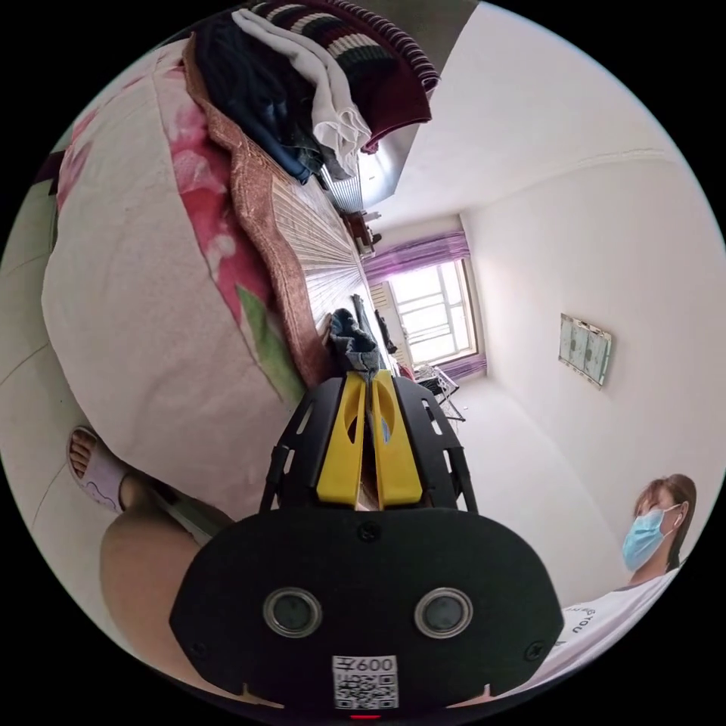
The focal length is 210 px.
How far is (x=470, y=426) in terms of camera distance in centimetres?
428.8

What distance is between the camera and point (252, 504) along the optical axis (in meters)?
0.195

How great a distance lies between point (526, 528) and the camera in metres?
2.149

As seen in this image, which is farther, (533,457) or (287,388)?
(533,457)

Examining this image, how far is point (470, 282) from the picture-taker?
4.691 m

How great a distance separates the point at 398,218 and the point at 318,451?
15.241ft

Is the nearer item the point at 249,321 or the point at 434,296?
the point at 249,321

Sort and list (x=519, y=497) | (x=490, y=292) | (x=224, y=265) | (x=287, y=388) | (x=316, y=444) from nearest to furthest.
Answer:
(x=316, y=444), (x=224, y=265), (x=287, y=388), (x=519, y=497), (x=490, y=292)

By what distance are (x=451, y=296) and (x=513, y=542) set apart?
18.880ft

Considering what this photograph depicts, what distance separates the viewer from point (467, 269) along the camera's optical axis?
4.561 meters

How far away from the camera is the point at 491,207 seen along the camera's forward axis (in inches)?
114.64

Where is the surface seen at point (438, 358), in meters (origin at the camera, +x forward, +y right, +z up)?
(5.697, 1.948, 0.347)

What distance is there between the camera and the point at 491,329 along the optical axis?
458.7cm

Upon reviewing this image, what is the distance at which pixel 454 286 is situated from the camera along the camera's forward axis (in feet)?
16.103

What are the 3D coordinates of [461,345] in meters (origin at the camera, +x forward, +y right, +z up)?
(5.580, 2.607, 0.723)

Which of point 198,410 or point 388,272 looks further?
point 388,272

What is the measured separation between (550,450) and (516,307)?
2.747 metres

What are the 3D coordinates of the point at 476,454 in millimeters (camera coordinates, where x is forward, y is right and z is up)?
(3678, 2122, -1589)

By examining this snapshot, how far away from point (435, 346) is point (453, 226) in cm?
309.9

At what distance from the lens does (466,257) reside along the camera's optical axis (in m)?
4.404

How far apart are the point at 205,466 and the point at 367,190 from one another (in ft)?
8.111

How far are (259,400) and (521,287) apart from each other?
4.257 m

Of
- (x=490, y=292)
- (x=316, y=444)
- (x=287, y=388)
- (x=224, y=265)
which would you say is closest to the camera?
(x=316, y=444)
